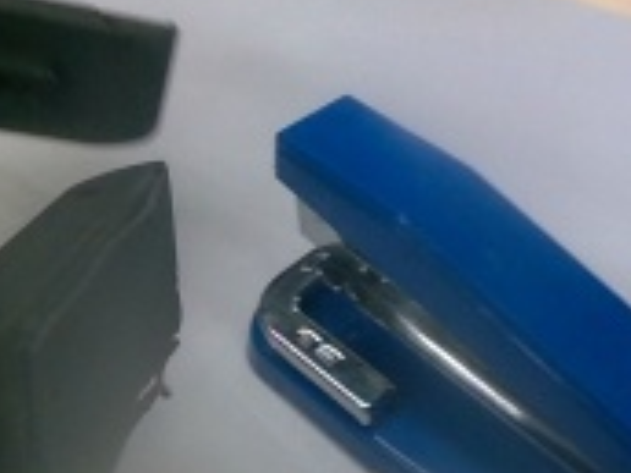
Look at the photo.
| the spot at [508, 313] depth | 147 mm. |
| the stapler at [519, 335] observed depth | 146 mm. |
| depth reading for the spot at [390, 199] | 161 mm. |
| camera range to the spot at [434, 372] | 171 mm. |
